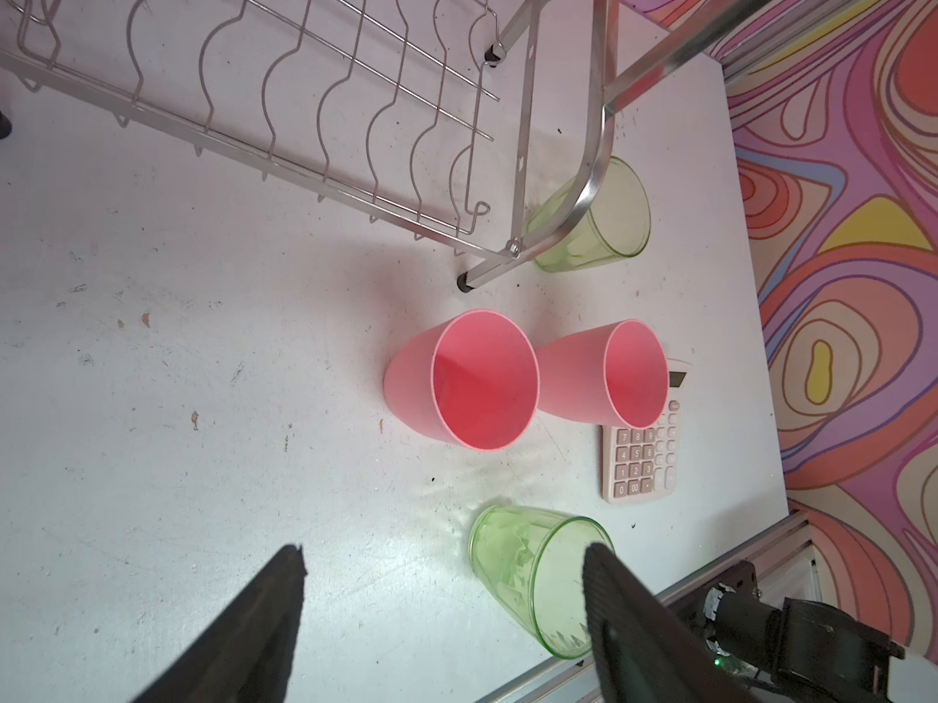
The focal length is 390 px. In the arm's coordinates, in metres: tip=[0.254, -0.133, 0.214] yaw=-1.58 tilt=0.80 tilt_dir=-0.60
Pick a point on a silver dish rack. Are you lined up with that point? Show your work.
Silver dish rack: pixel (434, 208)
Spot straight below the gripper: (289, 473)
Offset right in the picture: about 0.107 m
Offset up in the picture: about 0.206 m
Picture right, in the arm's axes = (cos(yaw), sin(yaw)) = (cos(-1.58), sin(-1.58)) = (-0.009, -1.000)
Picture up, in the arm's axes = (-sin(yaw), cos(yaw)) = (1.000, -0.009)
Move = offset right * picture right + offset up * picture up = 0.107 * (-0.009, -1.000) + 0.206 * (1.000, -0.009) = (0.205, -0.109) m
Target = tip + move = (0.254, -0.133) + (0.205, -0.109) = (0.459, -0.242) m
Distance to move = sqrt(0.205^2 + (-0.109)^2) = 0.232 m
Lined up (within 0.02 m)? 0.232 >= 0.02, so no
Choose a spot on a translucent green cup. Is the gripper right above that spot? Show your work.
Translucent green cup: pixel (528, 545)
Spot straight below the gripper: (289, 473)
Offset right in the picture: about 0.143 m
Offset up in the picture: about -0.046 m
Picture right, in the arm's axes = (cos(yaw), sin(yaw)) = (cos(-1.58), sin(-1.58)) = (-0.009, -1.000)
Picture up, in the arm's axes = (-sin(yaw), cos(yaw)) = (1.000, -0.009)
Move = offset right * picture right + offset up * picture up = 0.143 * (-0.009, -1.000) + (-0.046) * (1.000, -0.009) = (-0.047, -0.143) m
Target = tip + move = (0.254, -0.133) + (-0.047, -0.143) = (0.207, -0.276) m
Distance to move = sqrt((-0.047)^2 + (-0.143)^2) = 0.151 m
Lined up (within 0.02 m)? 0.151 >= 0.02, so no
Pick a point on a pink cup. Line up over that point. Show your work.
Pink cup: pixel (602, 367)
Spot straight below the gripper: (289, 473)
Offset right in the picture: about 0.193 m
Offset up in the picture: about 0.068 m
Picture right, in the arm's axes = (cos(yaw), sin(yaw)) = (cos(-1.58), sin(-1.58)) = (-0.009, -1.000)
Picture up, in the arm's axes = (-sin(yaw), cos(yaw)) = (1.000, -0.009)
Move = offset right * picture right + offset up * picture up = 0.193 * (-0.009, -1.000) + 0.068 * (1.000, -0.009) = (0.066, -0.194) m
Target = tip + move = (0.254, -0.133) + (0.066, -0.194) = (0.320, -0.327) m
Distance to move = sqrt(0.066^2 + (-0.194)^2) = 0.205 m
Lined up to begin with (within 0.02 m)? 0.205 >= 0.02, so no
